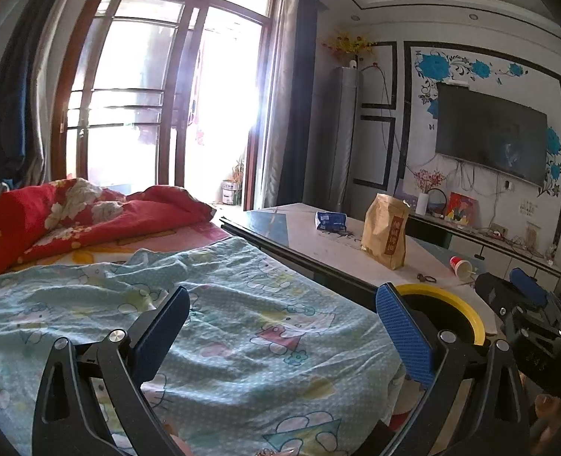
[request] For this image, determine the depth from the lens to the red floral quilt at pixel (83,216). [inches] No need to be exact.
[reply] 18
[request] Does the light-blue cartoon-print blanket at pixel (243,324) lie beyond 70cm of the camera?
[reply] No.
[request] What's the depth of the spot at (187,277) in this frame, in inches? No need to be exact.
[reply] 14
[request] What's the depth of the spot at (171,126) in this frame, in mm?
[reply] 1466
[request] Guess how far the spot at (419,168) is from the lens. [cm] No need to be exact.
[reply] 195
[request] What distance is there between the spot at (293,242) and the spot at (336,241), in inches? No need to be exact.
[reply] 8
